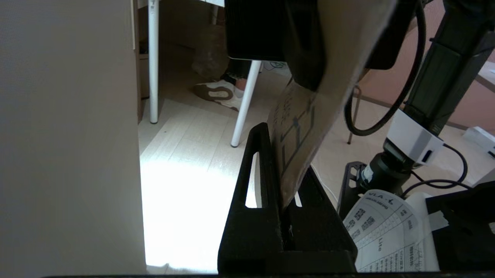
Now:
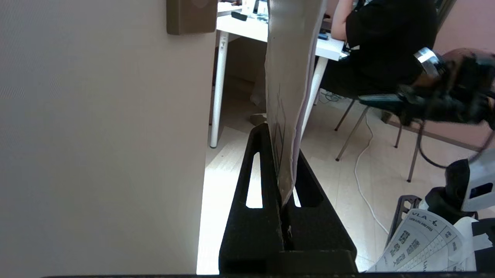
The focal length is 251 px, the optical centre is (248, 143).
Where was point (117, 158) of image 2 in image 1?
out of view
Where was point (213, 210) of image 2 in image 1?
[159, 192]
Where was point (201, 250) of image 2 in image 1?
[149, 237]
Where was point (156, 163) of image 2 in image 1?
[65, 161]
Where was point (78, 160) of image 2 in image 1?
out of view
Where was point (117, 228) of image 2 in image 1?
[18, 251]
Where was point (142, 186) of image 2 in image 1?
[48, 193]
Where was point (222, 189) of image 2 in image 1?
[167, 169]
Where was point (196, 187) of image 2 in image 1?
[130, 179]
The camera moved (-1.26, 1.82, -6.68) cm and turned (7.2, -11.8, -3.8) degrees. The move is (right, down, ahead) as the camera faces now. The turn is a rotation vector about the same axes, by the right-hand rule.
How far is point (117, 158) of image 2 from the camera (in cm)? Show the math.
In image 1: out of view, so can't triangulate
Estimated depth ≈ 34.6 cm
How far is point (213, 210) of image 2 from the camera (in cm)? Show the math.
In image 1: (159, 192)
Lens distortion: small
Corrected for the turn = (159, 192) rotated by (-7.2, 11.8, 3.8) degrees = (208, 218)
Disparity in y = 218 - 210 = 8 px, too small to triangulate
Estimated depth ≈ 115.8 cm
